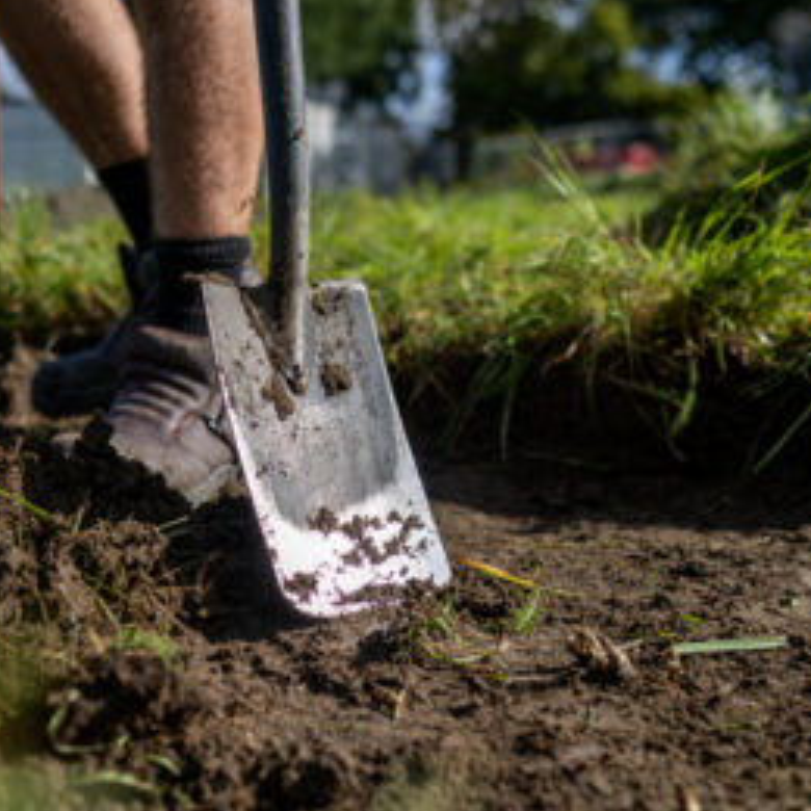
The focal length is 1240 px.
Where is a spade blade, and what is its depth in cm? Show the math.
Position in the image: (325, 453)
Edge pixels: (263, 291), (378, 603)
Span in the image = sqrt((378 - 263)^2 + (603 - 291)^2) = 333 px
Real span ≈ 28.3 cm
Distance = focal length * real span / span in the image = 1240 * 28.3 / 333 = 105.4 cm
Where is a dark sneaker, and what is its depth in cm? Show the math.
Position in the image: (173, 413)
Edge pixels: (148, 329), (201, 503)
Span in the image = sqrt((201 - 148)^2 + (503 - 329)^2) = 182 px
Real span ≈ 16.9 cm
Distance = focal length * real span / span in the image = 1240 * 16.9 / 182 = 115.1 cm
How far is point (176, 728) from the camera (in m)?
0.82
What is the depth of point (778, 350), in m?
1.26
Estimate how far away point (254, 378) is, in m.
1.05
